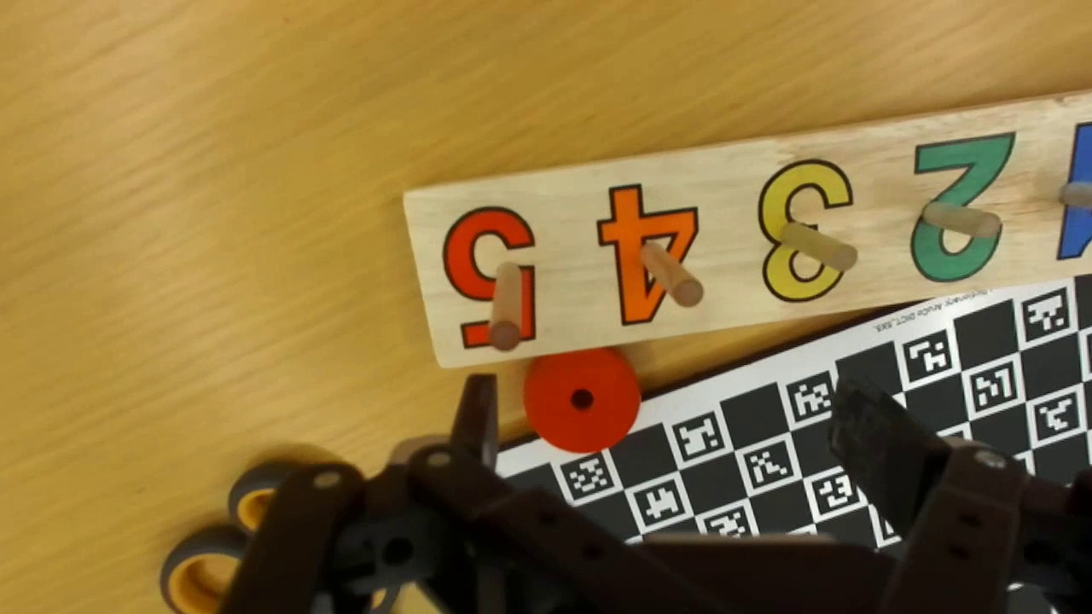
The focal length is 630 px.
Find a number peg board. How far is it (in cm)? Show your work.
Pixel: (732, 239)
Opposite edges: (746, 141), (772, 322)
Span in pixels = √((772 − 746)² + (322 − 141)²) = 183 px
Real span ≈ 5.4 cm
Depth = focal length × real span / span in pixels = 630 × 5.4 / 183 = 18.6 cm
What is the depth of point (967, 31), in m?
0.177
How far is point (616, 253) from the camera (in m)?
0.177
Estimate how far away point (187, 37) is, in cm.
16.2
